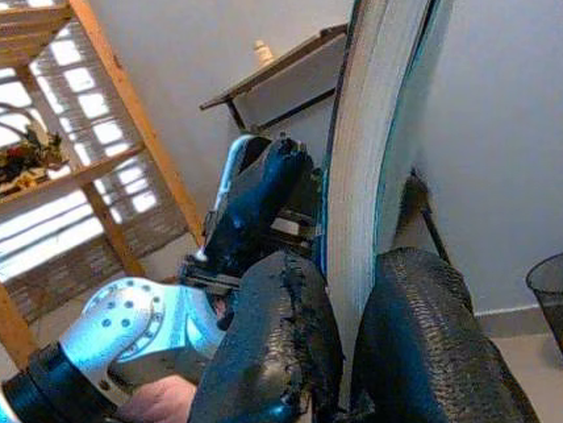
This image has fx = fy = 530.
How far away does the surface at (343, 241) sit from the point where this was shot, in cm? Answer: Depth: 7.8 cm.
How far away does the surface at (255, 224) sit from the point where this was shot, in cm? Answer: Depth: 22.8 cm.
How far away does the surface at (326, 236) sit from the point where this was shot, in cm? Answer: Depth: 7.9 cm.
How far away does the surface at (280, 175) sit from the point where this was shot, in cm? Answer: Depth: 21.2 cm.
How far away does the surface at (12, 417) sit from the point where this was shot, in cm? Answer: Depth: 30.6 cm.
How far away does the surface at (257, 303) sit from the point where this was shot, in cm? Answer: Depth: 7.4 cm.
